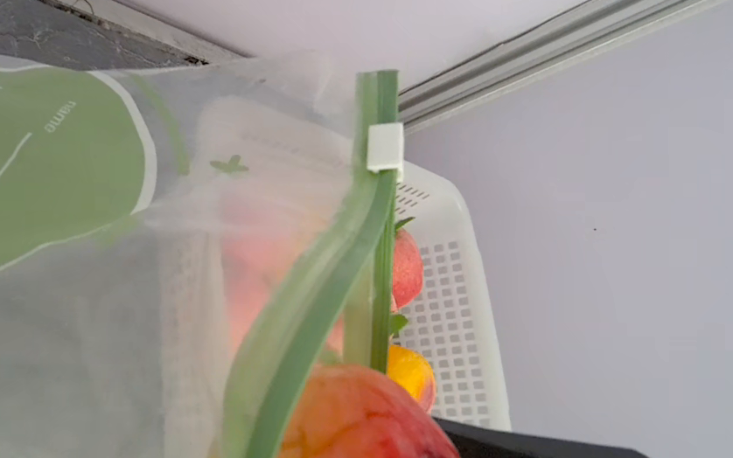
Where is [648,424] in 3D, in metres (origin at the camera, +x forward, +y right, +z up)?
(0.604, 0.241, -0.164)

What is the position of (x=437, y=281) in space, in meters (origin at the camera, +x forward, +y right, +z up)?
(0.598, 0.062, -0.047)

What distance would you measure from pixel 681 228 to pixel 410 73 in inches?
11.40

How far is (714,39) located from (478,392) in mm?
355

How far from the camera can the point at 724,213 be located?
0.587m

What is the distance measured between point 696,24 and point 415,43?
0.240 meters

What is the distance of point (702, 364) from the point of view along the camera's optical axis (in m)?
0.586

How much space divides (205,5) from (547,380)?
18.76 inches

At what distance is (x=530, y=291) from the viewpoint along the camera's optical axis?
0.665 m

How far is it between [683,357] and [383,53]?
37.7 cm

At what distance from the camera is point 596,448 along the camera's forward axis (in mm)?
163

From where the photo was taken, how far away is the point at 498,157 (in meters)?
0.694

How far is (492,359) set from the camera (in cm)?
58.1

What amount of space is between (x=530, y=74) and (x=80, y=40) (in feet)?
1.517

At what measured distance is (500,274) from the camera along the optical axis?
26.89 inches

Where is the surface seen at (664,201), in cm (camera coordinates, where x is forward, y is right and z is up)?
(61.0, 25.7, 2.4)

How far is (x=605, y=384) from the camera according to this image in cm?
62.4

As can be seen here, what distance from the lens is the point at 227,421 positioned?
92 millimetres
